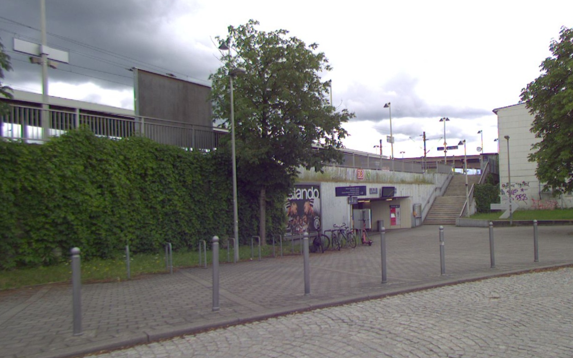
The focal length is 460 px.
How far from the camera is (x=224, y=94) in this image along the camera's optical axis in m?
17.9

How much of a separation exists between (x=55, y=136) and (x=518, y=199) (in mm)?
35073

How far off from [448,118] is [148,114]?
123 ft

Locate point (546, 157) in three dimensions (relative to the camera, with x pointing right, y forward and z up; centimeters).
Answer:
(1331, 2230, 110)

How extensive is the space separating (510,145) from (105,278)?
35534 mm

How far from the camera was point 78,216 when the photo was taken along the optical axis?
46.5 feet

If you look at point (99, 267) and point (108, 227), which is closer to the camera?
point (99, 267)

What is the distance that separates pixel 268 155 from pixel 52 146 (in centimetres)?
743

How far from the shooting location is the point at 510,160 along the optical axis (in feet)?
124

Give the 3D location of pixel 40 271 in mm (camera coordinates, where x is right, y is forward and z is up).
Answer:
(-6196, 12438, -2281)

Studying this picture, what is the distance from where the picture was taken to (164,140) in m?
18.4

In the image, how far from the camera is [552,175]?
71.9ft

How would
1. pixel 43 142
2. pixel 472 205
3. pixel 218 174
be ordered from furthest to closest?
pixel 472 205, pixel 218 174, pixel 43 142

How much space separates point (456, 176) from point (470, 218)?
13967mm

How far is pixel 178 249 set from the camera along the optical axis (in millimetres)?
16844

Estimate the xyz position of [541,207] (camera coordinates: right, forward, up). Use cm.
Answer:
(2110, 3601, -229)

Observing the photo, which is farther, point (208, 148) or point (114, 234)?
point (208, 148)

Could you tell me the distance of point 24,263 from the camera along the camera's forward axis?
1327 cm

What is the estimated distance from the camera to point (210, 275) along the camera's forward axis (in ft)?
36.0

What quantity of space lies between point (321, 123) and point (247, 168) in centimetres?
396

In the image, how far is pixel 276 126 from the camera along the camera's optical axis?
18969mm

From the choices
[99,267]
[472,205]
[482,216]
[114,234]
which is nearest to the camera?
[99,267]

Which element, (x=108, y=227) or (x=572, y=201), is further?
(x=572, y=201)
